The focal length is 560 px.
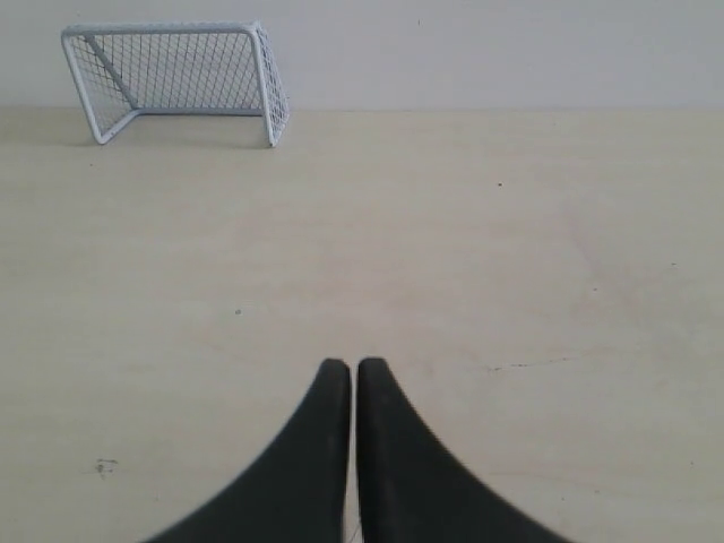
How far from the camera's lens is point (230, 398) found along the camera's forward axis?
0.33 metres

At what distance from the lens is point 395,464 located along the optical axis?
7.6 centimetres

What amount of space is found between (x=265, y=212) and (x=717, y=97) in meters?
0.50

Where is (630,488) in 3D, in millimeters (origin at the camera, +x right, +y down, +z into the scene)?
(134, 118, 277)

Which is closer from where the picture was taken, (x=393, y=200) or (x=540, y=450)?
(x=540, y=450)

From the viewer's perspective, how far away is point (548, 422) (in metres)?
0.31

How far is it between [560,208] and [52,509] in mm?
414

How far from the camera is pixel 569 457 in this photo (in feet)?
0.96

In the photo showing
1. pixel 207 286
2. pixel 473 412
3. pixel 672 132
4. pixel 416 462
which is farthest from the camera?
pixel 672 132

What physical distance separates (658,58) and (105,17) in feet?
1.97

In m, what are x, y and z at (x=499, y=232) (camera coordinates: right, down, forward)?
(0.114, -0.013, 0.454)

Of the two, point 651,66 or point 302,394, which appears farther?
point 651,66

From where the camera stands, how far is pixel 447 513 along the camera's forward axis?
64mm

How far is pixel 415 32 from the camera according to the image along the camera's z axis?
0.60 meters

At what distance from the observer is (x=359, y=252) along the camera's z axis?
441 millimetres

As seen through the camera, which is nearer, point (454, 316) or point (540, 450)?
point (540, 450)

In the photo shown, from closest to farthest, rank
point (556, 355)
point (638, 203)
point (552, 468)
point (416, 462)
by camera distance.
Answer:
point (416, 462)
point (552, 468)
point (556, 355)
point (638, 203)

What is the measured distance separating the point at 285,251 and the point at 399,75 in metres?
0.29

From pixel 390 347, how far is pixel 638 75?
446mm

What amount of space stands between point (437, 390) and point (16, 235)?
384 mm

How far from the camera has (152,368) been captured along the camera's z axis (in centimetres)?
35.5

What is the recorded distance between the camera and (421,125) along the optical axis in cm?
62.3

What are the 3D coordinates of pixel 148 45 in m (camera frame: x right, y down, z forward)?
(-0.232, -0.223, 0.620)
